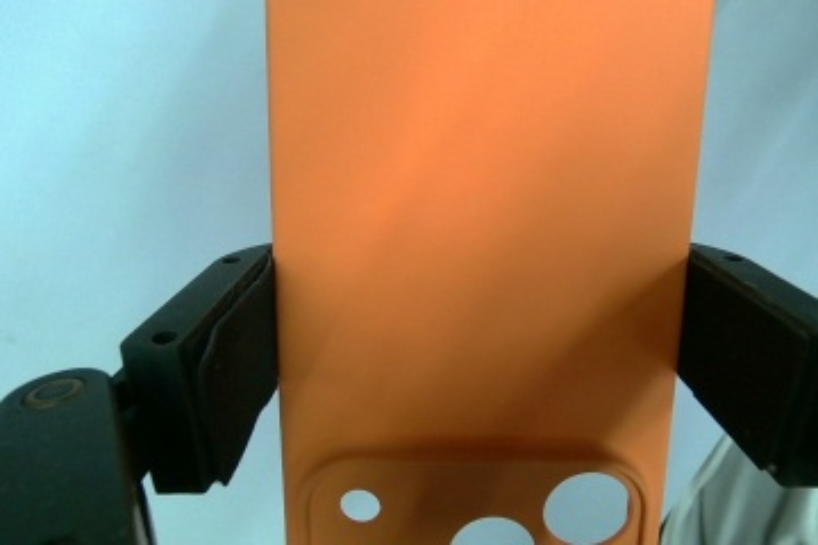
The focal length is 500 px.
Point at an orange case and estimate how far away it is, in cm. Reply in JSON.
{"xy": [487, 121], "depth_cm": 7.8}
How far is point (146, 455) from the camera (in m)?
0.065
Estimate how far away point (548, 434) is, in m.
0.087
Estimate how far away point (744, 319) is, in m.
0.071
